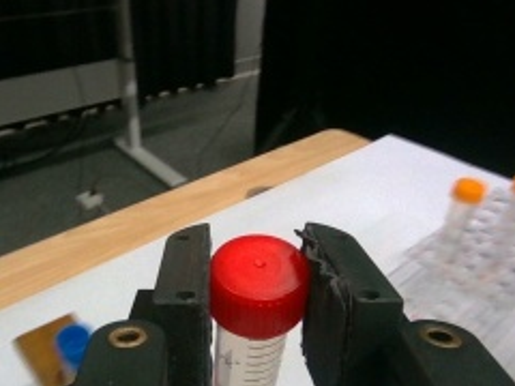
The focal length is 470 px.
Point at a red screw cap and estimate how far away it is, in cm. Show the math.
Pixel: (258, 266)
Opposite edges: (259, 236), (259, 337)
Size in pixels = 337 - 236 = 101 px
Physical size ≈ 2.1 cm
Depth = focal length * physical size / size in pixels = 470 * 2.1 / 101 = 9.8 cm
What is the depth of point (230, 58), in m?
2.673
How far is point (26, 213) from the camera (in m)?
1.632
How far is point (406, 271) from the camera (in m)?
0.439
